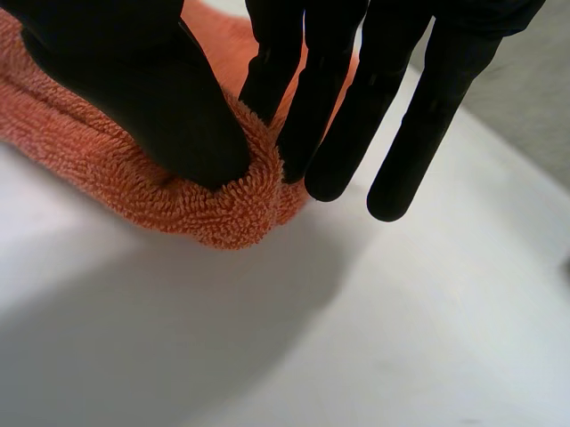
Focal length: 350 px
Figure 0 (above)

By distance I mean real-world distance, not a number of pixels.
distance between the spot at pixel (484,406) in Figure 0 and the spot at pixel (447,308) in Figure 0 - 5.1 centimetres.
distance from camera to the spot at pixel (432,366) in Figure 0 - 16.2 centimetres.
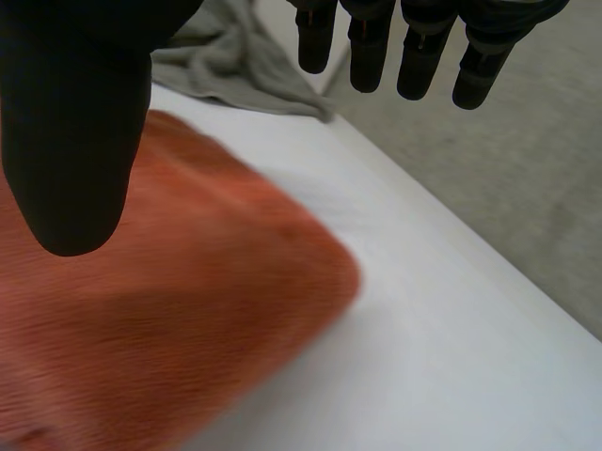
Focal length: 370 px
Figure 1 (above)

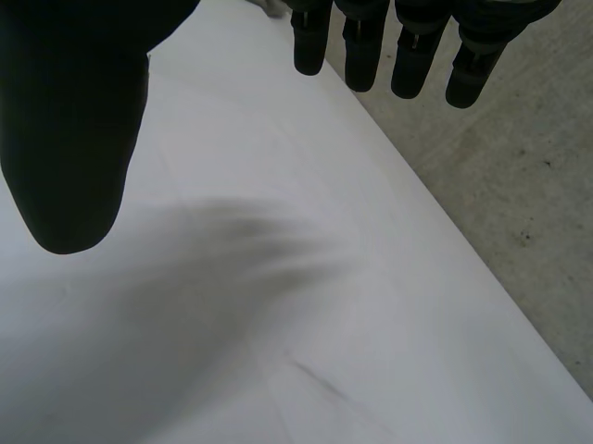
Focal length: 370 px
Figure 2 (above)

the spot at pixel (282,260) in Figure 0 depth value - 16.3 centimetres.
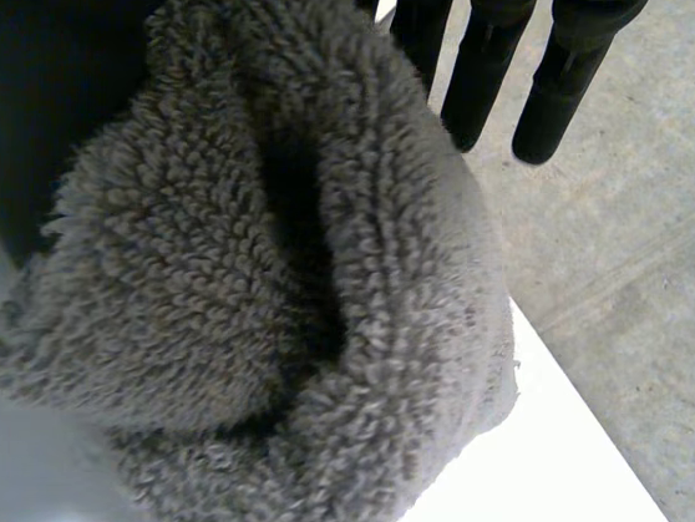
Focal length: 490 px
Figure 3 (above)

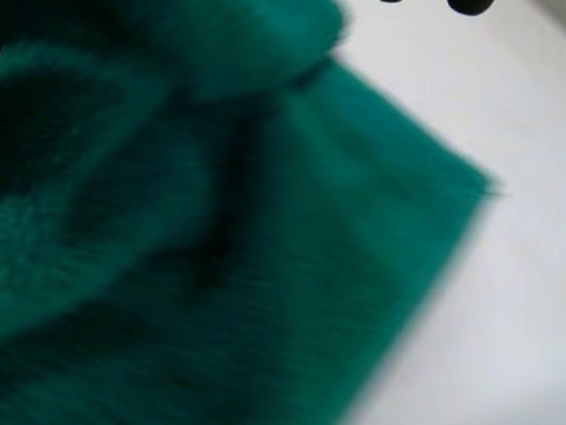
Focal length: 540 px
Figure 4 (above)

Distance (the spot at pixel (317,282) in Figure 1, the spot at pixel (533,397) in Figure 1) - 24.0 centimetres.
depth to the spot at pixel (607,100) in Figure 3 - 62.0 centimetres.
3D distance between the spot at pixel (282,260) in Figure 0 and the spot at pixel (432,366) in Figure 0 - 8.5 centimetres.
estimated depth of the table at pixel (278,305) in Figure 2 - 22.7 centimetres.
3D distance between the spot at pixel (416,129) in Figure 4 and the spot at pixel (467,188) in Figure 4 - 4.1 centimetres.
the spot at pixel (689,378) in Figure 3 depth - 52.5 centimetres.
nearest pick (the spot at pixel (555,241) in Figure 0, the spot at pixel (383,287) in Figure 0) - The spot at pixel (383,287) in Figure 0.
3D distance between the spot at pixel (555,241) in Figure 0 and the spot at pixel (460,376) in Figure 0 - 27.9 centimetres.
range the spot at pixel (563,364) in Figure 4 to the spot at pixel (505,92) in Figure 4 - 20.9 centimetres.
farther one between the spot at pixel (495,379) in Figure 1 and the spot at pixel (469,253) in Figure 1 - The spot at pixel (469,253) in Figure 1.
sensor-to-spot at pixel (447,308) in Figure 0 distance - 19.6 centimetres.
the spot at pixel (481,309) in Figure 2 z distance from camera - 45.6 centimetres.
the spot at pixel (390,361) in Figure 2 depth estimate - 26.4 centimetres.
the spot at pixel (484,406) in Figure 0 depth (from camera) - 15.9 centimetres.
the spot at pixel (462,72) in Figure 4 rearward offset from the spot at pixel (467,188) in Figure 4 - 9.1 centimetres.
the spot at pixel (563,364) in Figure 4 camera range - 22.6 centimetres.
